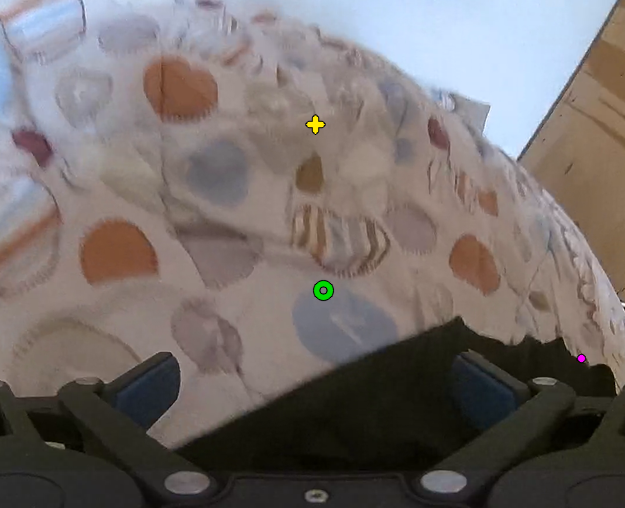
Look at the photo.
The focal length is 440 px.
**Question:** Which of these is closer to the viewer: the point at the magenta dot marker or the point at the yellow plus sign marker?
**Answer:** The point at the yellow plus sign marker.

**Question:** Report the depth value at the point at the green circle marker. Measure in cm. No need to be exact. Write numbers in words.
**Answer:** Thirty centimetres.

